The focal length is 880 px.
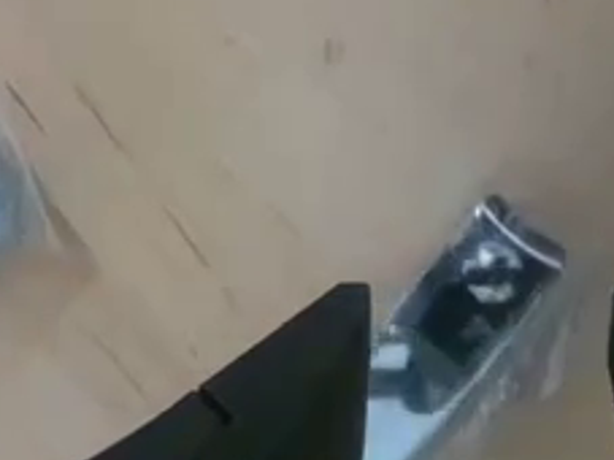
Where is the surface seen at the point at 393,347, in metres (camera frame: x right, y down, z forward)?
(0.012, 0.016, 0.122)

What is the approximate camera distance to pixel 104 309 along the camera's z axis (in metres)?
0.150

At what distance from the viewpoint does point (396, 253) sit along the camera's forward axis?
13.3 centimetres

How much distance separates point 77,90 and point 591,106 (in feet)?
0.276

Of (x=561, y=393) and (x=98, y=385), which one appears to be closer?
(x=561, y=393)

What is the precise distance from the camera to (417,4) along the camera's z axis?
0.131 meters

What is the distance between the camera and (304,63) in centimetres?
13.8

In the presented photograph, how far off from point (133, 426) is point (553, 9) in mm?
92

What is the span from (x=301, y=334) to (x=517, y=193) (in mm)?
50

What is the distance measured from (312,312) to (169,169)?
0.189 ft

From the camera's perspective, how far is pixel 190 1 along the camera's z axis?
5.68 inches

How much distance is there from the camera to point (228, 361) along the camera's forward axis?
0.142 metres

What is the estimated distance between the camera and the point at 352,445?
9.3 cm

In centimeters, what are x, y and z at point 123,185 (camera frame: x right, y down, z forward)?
(-2.9, -0.8, 14.8)

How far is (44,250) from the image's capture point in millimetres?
153

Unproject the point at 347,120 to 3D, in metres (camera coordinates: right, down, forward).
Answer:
(0.007, -0.017, 0.135)

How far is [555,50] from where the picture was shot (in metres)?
0.124

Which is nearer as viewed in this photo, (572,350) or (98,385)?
(572,350)

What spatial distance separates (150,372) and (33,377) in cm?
2.1

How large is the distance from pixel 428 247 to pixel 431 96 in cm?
2.3
